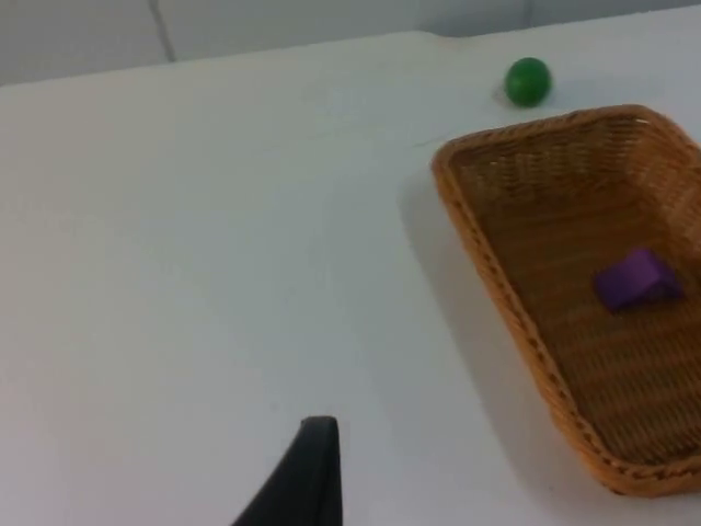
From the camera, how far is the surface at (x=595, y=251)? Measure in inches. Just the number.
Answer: 20.6
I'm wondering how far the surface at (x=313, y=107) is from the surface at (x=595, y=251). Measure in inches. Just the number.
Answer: 12.4
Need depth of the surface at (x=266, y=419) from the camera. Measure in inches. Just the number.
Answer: 17.7
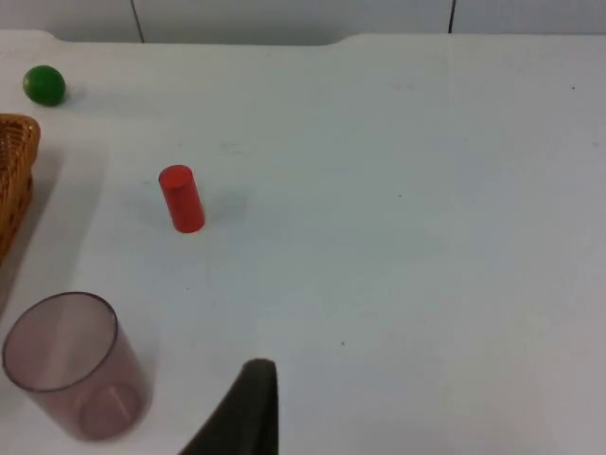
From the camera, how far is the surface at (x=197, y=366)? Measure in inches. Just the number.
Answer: 17.3
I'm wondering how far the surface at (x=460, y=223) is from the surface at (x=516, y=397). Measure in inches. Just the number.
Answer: 6.6
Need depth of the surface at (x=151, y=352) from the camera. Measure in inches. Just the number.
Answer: 17.7
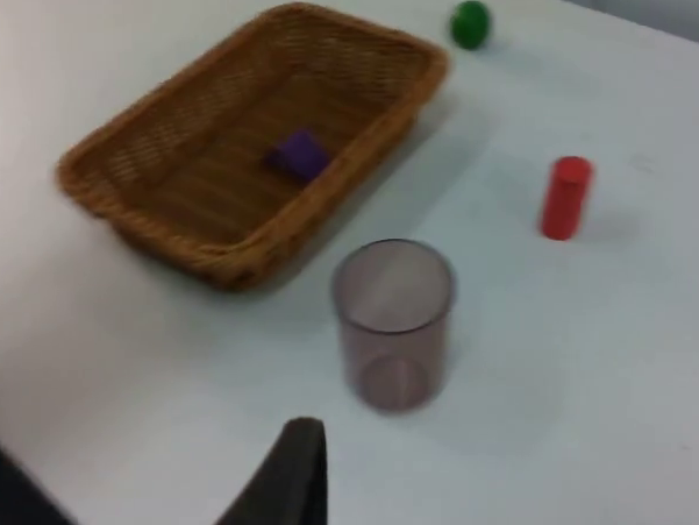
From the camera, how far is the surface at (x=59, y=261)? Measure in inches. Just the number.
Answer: 21.6
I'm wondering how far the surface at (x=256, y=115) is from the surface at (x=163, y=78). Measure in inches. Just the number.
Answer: 5.0
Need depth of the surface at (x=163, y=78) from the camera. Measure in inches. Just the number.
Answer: 28.1
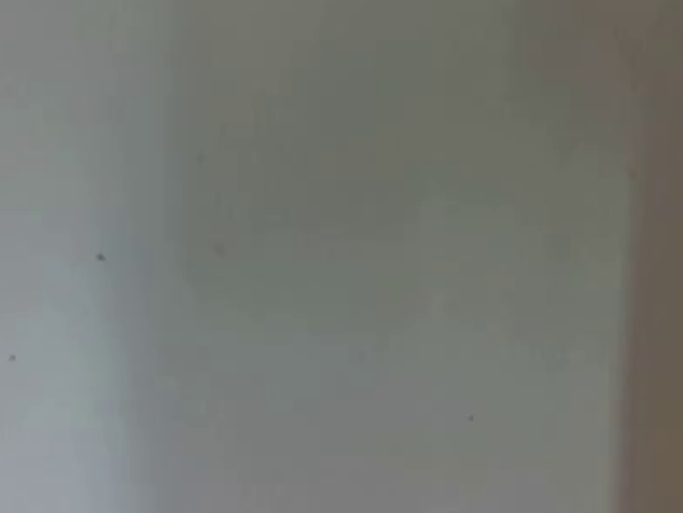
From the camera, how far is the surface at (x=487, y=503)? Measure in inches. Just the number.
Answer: 8.3
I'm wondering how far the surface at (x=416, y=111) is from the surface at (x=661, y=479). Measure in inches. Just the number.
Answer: 3.9
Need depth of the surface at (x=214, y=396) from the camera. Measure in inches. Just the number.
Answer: 7.3
